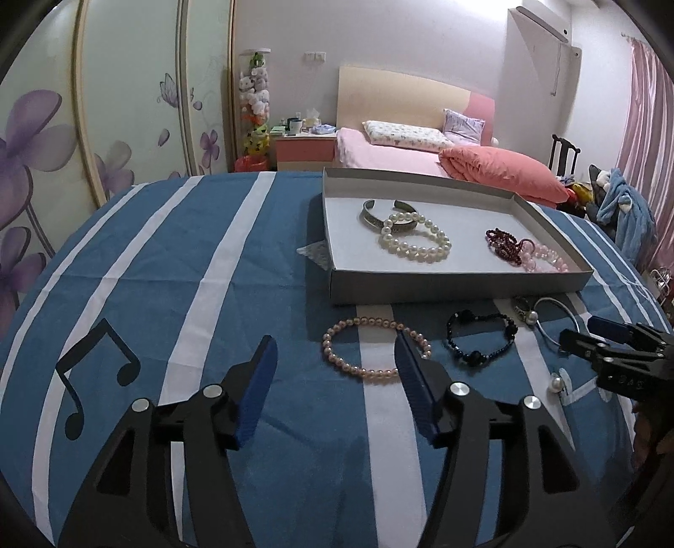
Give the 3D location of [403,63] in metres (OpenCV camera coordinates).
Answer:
(0.555, -1.738, 1.574)

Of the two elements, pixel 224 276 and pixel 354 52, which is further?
pixel 354 52

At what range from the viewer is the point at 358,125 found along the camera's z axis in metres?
1.884

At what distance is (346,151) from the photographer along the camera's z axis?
1.485 meters

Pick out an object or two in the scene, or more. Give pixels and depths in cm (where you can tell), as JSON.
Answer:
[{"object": "silver cuff", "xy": [375, 213], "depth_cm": 29.9}, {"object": "black music note", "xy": [86, 345]}, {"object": "pink bed", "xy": [405, 156], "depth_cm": 147.6}, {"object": "small pink pearl bracelet", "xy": [377, 350]}]

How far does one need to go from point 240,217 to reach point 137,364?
19.5 centimetres

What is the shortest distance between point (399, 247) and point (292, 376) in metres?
0.155

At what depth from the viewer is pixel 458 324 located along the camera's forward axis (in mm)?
184

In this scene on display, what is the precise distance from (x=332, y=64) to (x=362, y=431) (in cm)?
228.4

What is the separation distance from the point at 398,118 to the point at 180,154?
5.477 ft

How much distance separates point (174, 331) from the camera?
0.527 feet

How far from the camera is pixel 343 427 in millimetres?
126

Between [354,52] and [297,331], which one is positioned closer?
[297,331]

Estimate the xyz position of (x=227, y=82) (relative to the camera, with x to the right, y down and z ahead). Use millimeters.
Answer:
(-856, -1505, 1507)

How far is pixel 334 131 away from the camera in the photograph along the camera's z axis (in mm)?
1814

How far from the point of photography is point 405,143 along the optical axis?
160.8 centimetres

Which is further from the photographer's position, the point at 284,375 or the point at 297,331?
the point at 297,331

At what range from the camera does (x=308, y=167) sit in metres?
1.860
